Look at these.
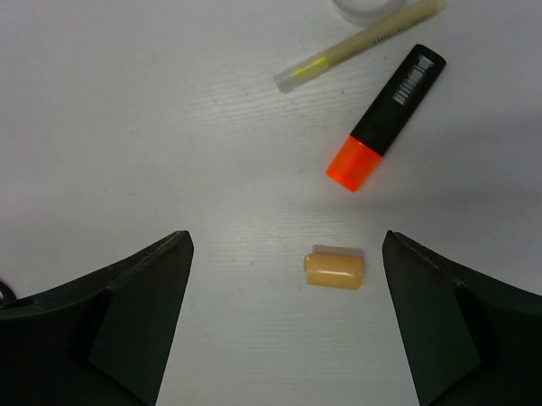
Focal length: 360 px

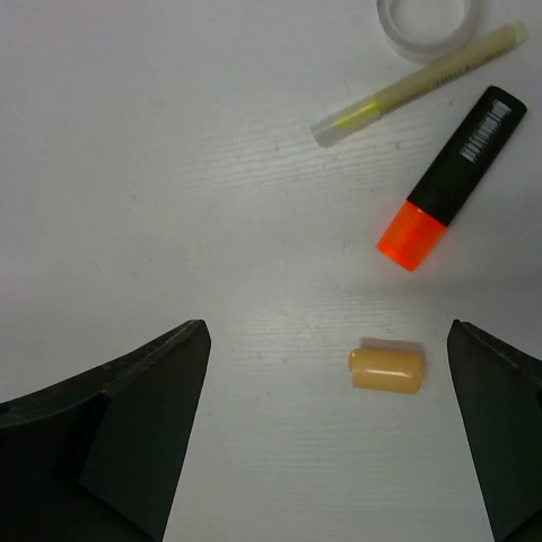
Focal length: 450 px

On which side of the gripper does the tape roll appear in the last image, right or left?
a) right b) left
a
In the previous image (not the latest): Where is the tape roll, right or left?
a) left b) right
b
